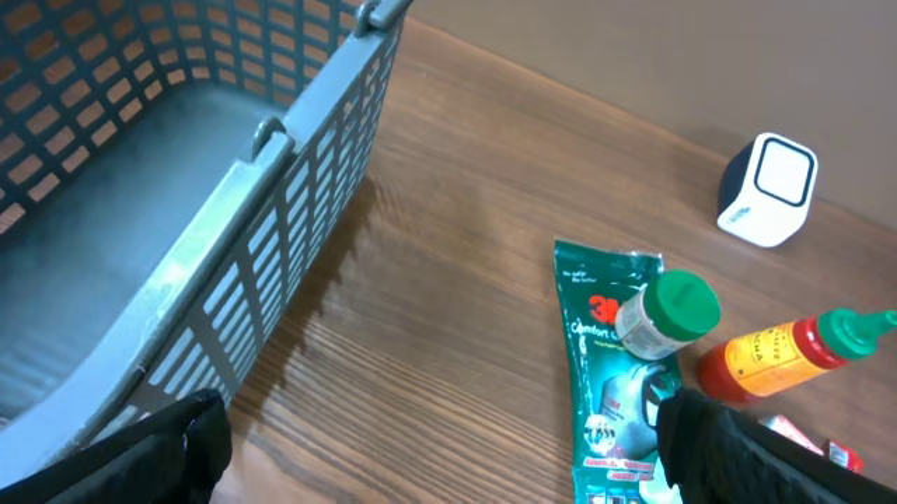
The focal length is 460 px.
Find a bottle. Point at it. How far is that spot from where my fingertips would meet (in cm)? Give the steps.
Where the fingertips would meet: pixel (445, 413), depth ≈ 9.5 cm
Bottle: pixel (774, 357), depth ≈ 40.5 cm
Ahead = object depth − fingertip depth = 40.5 − 9.5 = 31.0 cm
Right of the fingertips ≈ 29.2 cm
Down from the fingertips ≈ 6.1 cm
Distance = √(ahead² + right² + down²) = √(31.0² + 29.2² + 6.1²) = 43.0 cm
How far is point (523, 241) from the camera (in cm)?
53.4
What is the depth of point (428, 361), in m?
0.44
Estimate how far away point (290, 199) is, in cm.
24.6
